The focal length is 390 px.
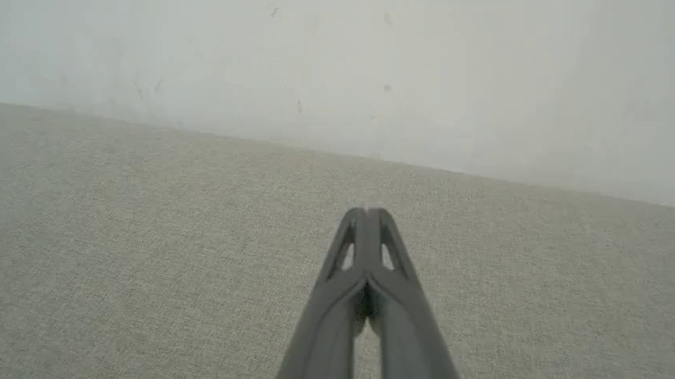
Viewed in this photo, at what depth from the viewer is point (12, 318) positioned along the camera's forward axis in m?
0.258

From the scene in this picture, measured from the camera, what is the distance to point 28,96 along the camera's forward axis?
70.6 centimetres

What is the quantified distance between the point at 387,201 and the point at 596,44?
315 millimetres

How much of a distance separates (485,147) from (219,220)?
14.70 inches

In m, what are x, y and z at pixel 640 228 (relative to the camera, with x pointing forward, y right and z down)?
(0.367, 0.303, 0.040)

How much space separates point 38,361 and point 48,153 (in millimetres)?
267

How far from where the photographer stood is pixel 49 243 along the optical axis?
0.310 meters

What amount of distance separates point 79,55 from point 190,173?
15.36 inches

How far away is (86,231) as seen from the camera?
1.054ft

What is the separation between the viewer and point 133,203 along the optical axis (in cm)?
35.5

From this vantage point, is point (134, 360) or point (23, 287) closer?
point (134, 360)

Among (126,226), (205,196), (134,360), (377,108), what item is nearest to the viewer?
(134,360)

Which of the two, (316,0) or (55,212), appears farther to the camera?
(316,0)

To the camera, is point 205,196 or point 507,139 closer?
point 205,196

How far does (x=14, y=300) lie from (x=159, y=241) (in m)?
0.092

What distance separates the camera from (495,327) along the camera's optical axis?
261mm

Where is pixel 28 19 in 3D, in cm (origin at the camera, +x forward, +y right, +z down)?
(60.8, -47.4, -26.1)

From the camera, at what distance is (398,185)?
1.321 ft

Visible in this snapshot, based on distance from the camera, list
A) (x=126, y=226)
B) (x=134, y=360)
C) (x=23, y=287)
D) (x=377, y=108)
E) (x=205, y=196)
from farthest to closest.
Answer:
(x=377, y=108) > (x=205, y=196) > (x=126, y=226) > (x=23, y=287) > (x=134, y=360)

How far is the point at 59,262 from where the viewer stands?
0.296 m

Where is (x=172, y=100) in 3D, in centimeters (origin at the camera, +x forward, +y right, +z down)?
(62.7, -25.9, -14.0)

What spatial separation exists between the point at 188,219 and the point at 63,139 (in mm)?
232

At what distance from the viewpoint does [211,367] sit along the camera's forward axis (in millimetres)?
236
